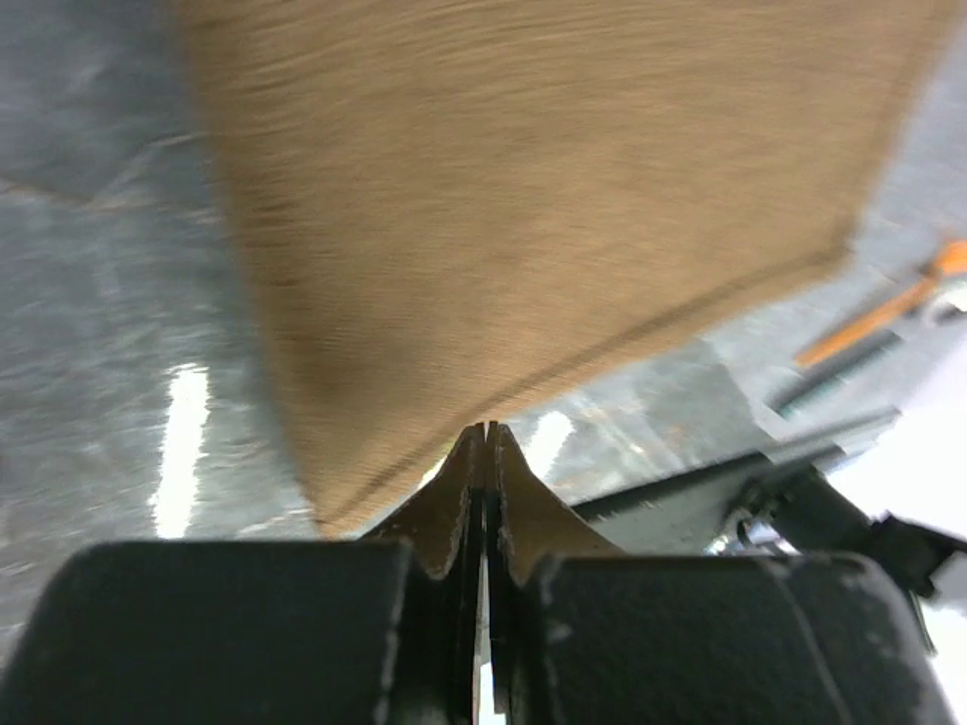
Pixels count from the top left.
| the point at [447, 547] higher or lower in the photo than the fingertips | lower |
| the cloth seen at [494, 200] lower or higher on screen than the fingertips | higher |
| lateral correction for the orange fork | right |
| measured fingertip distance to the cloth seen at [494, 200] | 5.8 cm |
